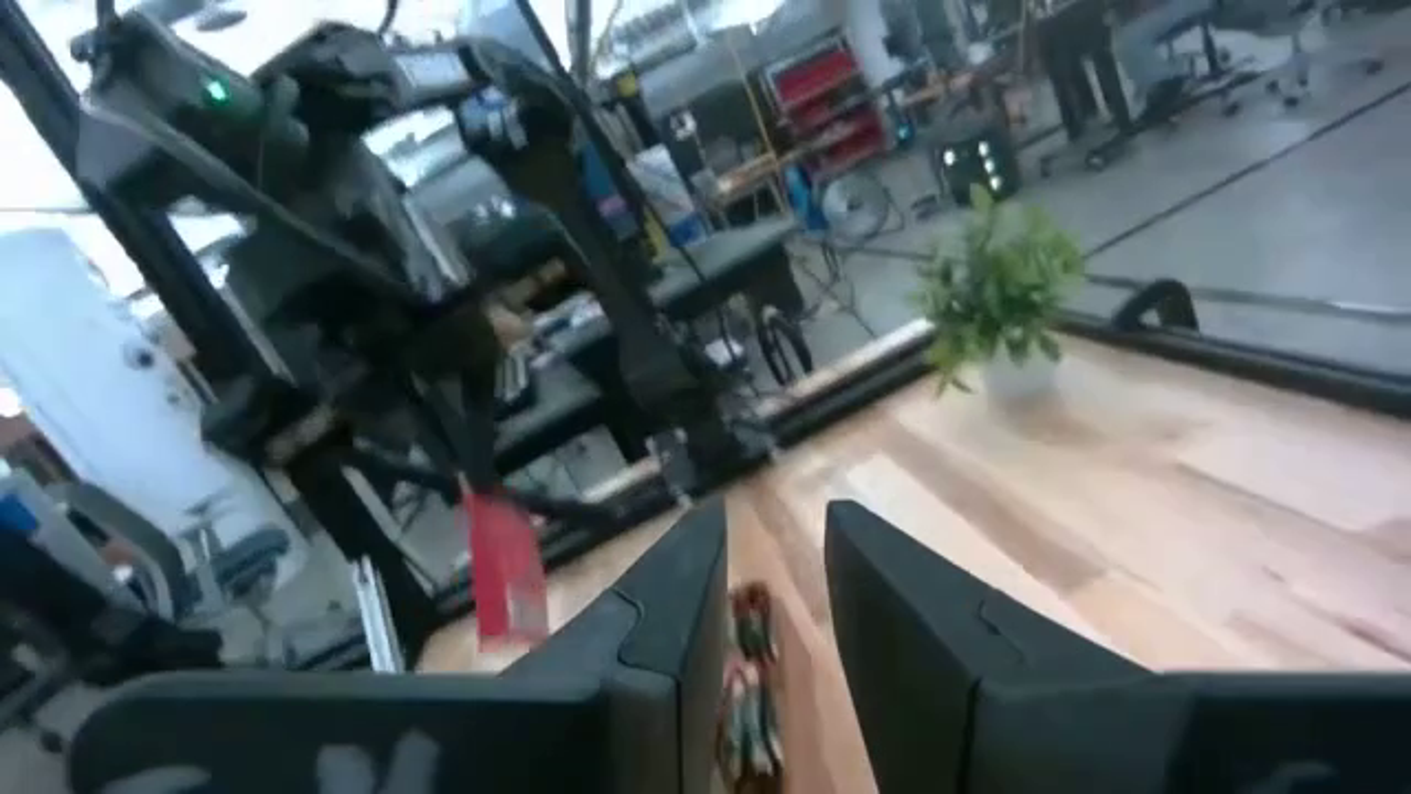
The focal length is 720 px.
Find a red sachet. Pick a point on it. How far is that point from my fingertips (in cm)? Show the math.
Where the fingertips would meet: pixel (778, 524), depth ≈ 10.9 cm
Red sachet: pixel (508, 563), depth ≈ 31.3 cm
Ahead = object depth − fingertip depth = 31.3 − 10.9 = 20.4 cm
Right of the fingertips ≈ -9.8 cm
Down from the fingertips ≈ 5.2 cm
Total distance = √(ahead² + right² + down²) = √(20.4² + (-9.8)² + 5.2²) = 23.2 cm
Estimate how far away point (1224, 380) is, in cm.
52.4
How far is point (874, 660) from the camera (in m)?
0.083
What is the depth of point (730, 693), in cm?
36.9
